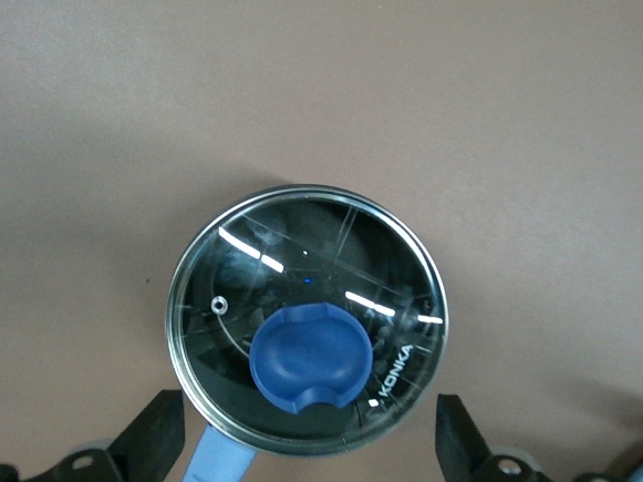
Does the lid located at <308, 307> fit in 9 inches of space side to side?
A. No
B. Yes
B
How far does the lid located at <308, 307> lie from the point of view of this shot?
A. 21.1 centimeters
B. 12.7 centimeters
A
